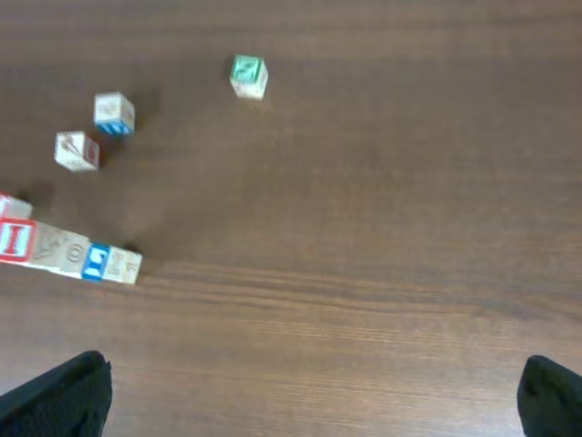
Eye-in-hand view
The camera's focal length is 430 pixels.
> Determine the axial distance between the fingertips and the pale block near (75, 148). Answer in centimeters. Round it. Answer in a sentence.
The fingertips would draw even with the pale block near (75, 148) after a forward move of 36 cm.
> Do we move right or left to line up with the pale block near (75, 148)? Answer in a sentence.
The side of the gripper that the pale block near (75, 148) is on is the left.
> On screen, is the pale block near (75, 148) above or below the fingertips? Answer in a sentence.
The pale block near (75, 148) appears above the fingertips in the picture.
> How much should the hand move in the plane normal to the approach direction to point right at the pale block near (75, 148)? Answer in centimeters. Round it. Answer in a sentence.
In the gripper's frame, pointing the fingers straight at the pale block near (75, 148) calls for a shift of 25 cm to the left and 4 cm down.
